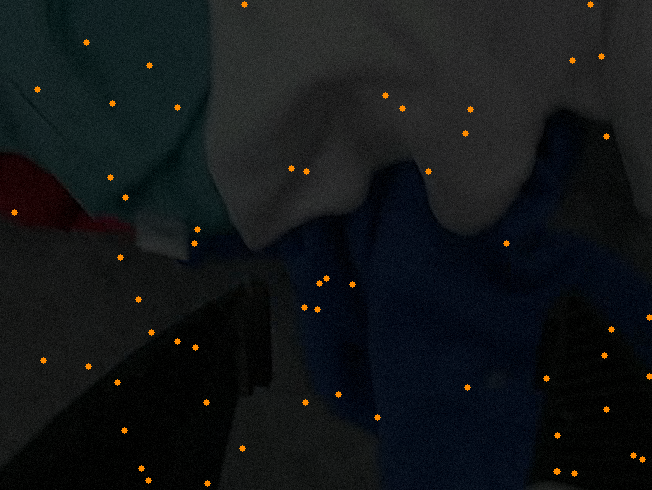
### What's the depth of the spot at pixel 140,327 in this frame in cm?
26.7 cm

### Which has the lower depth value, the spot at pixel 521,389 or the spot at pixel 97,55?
The spot at pixel 97,55

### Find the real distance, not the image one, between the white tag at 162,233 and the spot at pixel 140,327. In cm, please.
5.7 cm

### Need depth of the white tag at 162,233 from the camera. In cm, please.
22.5 cm

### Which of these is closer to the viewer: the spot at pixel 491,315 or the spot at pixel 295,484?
The spot at pixel 491,315

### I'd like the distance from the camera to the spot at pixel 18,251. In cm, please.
26.6 cm

